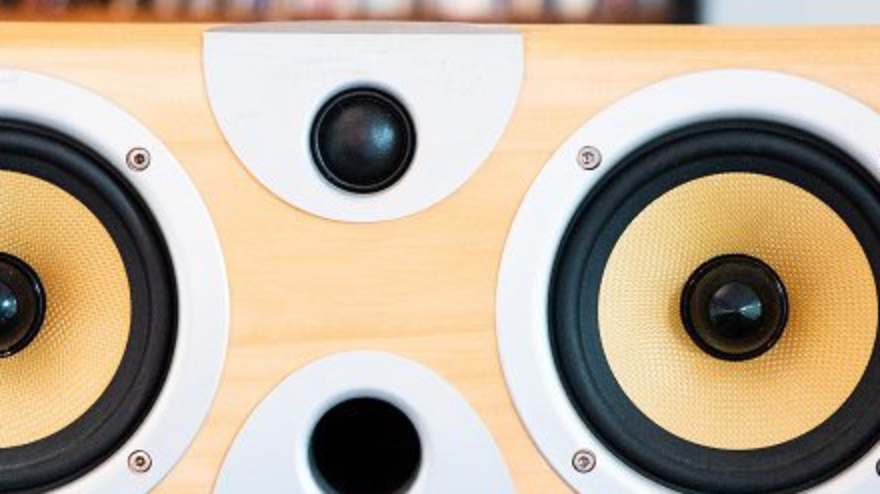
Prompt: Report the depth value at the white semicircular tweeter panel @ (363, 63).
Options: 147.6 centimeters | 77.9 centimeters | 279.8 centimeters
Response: 77.9 centimeters

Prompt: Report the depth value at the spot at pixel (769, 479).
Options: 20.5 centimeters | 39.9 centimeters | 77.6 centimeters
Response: 77.6 centimeters

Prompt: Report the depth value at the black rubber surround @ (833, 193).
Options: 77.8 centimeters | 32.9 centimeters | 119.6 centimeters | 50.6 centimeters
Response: 77.8 centimeters

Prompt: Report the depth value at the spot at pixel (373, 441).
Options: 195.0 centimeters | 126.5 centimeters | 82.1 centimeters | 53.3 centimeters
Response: 82.1 centimeters

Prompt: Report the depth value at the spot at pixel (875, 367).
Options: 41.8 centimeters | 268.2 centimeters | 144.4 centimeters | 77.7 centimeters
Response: 77.7 centimeters

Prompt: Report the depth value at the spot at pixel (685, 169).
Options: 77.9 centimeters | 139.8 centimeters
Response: 77.9 centimeters

